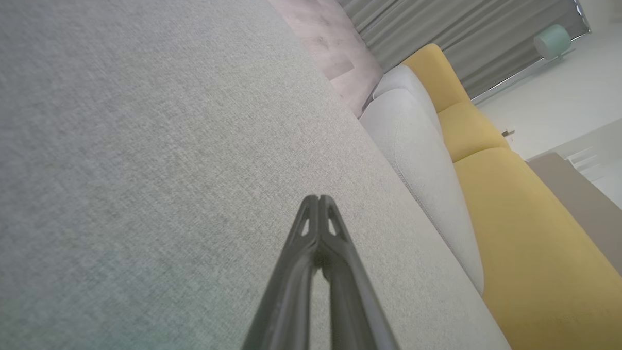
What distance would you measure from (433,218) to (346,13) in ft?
11.050

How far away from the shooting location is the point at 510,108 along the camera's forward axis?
2.328 metres

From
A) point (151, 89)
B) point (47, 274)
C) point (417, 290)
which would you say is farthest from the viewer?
point (417, 290)

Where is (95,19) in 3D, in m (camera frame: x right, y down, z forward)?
(-0.124, -0.090, 0.143)

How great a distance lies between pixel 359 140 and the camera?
347mm

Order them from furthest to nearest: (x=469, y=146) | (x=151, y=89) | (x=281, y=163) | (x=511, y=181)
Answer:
(x=469, y=146)
(x=511, y=181)
(x=281, y=163)
(x=151, y=89)

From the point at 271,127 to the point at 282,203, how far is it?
0.224 ft

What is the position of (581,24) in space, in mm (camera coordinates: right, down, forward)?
(2935, -1647, 2517)

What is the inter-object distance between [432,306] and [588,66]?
3070 mm

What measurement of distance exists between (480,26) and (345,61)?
2.027 m

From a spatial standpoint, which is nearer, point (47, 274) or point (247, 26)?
point (47, 274)

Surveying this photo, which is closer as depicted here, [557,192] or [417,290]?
[417,290]

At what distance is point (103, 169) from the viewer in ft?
0.373

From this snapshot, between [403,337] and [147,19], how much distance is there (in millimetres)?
312

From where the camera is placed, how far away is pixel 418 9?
2960 mm

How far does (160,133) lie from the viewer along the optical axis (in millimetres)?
139

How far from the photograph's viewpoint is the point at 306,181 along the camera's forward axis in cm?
20.8

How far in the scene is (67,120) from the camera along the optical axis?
4.40 inches

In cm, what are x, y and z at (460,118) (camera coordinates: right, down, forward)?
(124.0, -46.6, 204.4)

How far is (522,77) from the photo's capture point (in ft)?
8.883

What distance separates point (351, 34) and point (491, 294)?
2861 mm

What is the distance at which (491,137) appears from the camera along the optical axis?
1531 mm

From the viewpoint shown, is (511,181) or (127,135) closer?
(127,135)
